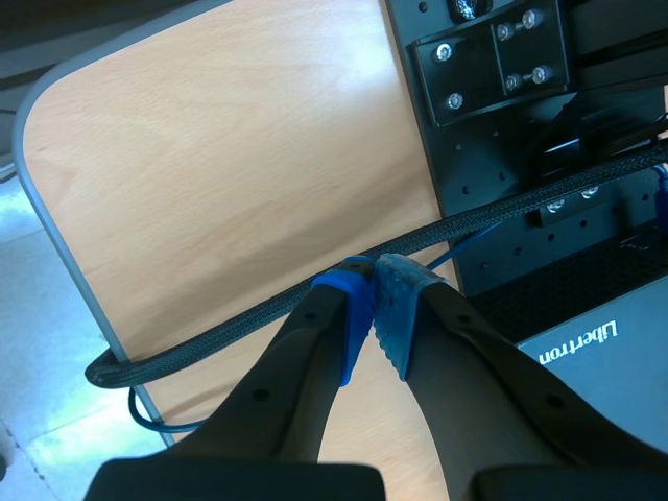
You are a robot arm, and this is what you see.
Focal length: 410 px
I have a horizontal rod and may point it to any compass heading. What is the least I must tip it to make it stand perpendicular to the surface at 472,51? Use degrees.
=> ~83°
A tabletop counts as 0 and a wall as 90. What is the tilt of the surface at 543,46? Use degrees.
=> ~84°
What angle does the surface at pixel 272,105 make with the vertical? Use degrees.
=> ~90°
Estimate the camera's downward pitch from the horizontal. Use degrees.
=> ~72°
